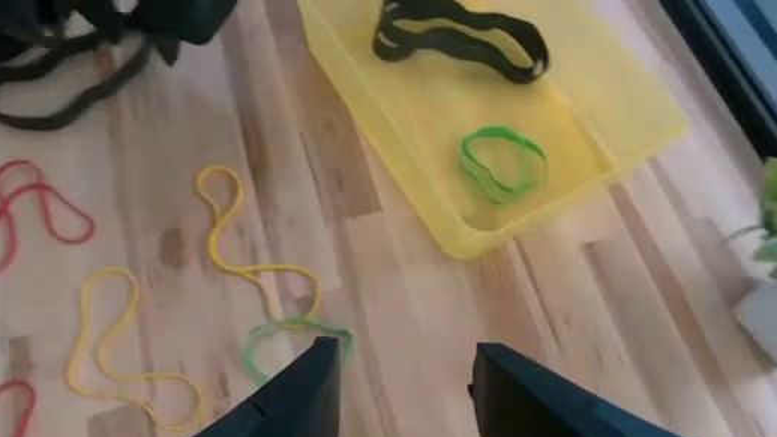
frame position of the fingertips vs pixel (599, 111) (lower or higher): lower
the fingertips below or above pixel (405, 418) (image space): above
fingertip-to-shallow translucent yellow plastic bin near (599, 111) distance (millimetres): 358
